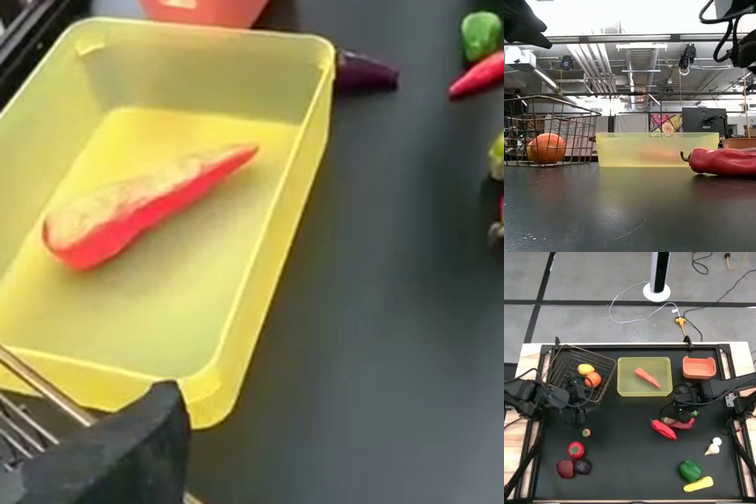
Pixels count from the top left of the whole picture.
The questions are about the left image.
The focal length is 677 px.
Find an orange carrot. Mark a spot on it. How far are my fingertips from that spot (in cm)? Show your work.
Where the fingertips would meet: pixel (388, 411), depth ≈ 11.0 cm
Orange carrot: pixel (144, 205), depth ≈ 40.4 cm
Ahead = object depth - fingertip depth = 40.4 - 11.0 = 29.4 cm
Right of the fingertips ≈ -11.9 cm
Down from the fingertips ≈ -7.2 cm
Straight-line distance = √(ahead² + right² + down²) = √(29.4² + (-11.9)² + (-7.2)²) = 32.5 cm
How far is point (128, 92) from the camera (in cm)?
48.8
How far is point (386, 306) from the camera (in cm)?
38.4
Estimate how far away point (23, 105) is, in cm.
41.4
